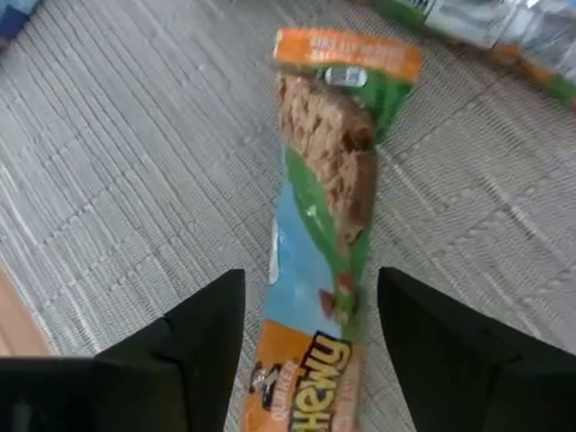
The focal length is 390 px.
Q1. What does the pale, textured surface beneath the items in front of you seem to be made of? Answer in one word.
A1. Fabric

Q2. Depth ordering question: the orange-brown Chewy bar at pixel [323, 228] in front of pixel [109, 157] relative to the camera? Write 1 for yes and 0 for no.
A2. 1

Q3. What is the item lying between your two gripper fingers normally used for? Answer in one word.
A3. Eating

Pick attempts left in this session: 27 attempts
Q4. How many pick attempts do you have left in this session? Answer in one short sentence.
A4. I have 27 pick attempts left.

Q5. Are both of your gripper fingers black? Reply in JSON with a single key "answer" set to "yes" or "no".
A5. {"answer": "yes"}

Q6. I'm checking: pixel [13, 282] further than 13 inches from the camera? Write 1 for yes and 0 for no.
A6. 0

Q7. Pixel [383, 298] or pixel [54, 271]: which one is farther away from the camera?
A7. pixel [54, 271]

